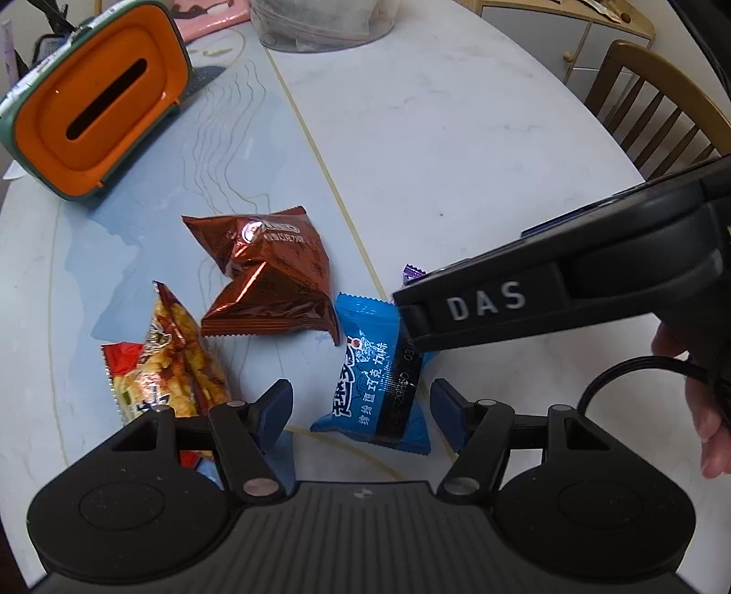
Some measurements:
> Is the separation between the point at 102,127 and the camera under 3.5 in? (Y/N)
N
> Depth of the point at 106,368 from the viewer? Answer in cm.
Looks like 17.3 cm.
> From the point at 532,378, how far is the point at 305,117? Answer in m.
Close to 0.282 m.
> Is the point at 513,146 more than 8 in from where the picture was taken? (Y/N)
Y
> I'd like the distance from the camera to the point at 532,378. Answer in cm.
Looks like 19.9 cm.
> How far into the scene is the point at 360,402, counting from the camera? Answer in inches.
Roughly 6.5 in.
